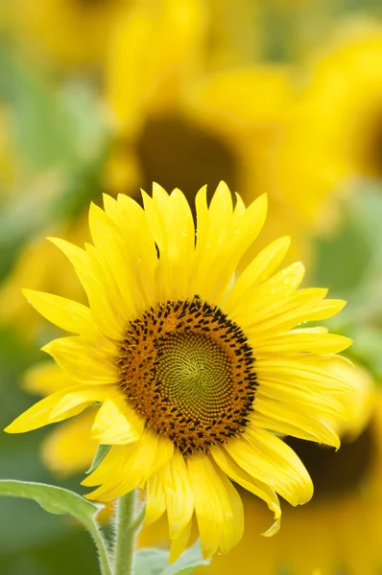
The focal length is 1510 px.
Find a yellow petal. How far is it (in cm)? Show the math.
Location: (56, 408)
Edge pixels: (5, 430), (105, 387)
Apparent size = sqrt((105 - 5)**2 + (430 - 387)**2) = 109 px
Actual size ~ 4.3 cm
Distance = focal length * actual size / apparent size = 1510 * 4.3 / 109 = 59.6 cm
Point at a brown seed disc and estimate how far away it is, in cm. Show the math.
Location: (189, 373)
Edge pixels: (158, 306), (222, 442)
Apparent size = sqrt((222 - 158)**2 + (442 - 306)**2) = 150 px
Actual size ~ 6.5 cm
Distance = focal length * actual size / apparent size = 1510 * 6.5 / 150 = 65.4 cm
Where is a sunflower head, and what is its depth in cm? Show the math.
Location: (194, 361)
Edge pixels: (145, 195), (240, 537)
Apparent size = sqrt((240 - 145)**2 + (537 - 195)**2) = 355 px
Actual size ~ 15.2 cm
Distance = focal length * actual size / apparent size = 1510 * 15.2 / 355 = 64.7 cm
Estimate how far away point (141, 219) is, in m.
0.64
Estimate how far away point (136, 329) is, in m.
0.66
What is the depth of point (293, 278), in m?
0.66
